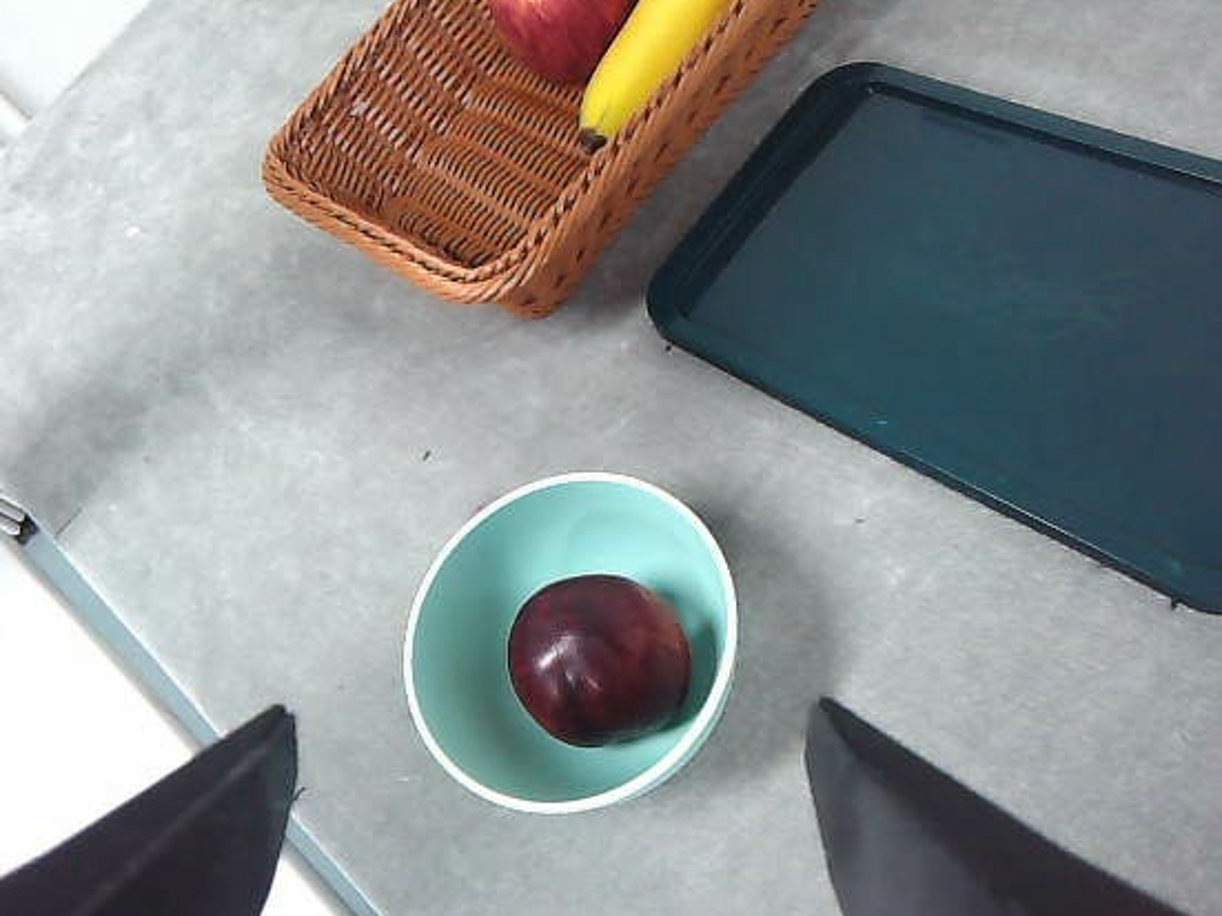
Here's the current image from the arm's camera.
- the plum width, estimated (cm): 6.4
- 3D distance between the bowl at (464,633) and the plum at (599,659) (cm): 6.9
- the bowl camera range (cm): 37.5
- closer to camera (the basket vs the plum): plum
- real distance the basket at (489,156) to the tray at (979,300) (cm): 26.4
